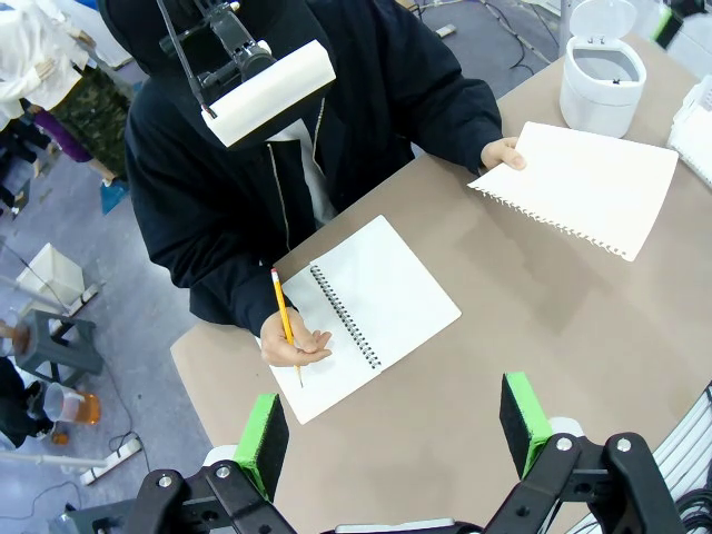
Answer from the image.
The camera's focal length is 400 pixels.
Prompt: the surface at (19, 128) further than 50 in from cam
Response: yes

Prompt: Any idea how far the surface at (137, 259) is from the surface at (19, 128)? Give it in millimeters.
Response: around 2129 mm

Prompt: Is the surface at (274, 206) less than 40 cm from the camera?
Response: no

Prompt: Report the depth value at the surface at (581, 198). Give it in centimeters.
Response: around 36.0 cm

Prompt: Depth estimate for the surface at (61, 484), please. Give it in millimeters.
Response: around 1557 mm

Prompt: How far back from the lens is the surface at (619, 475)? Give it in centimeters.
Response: around 7.1 cm

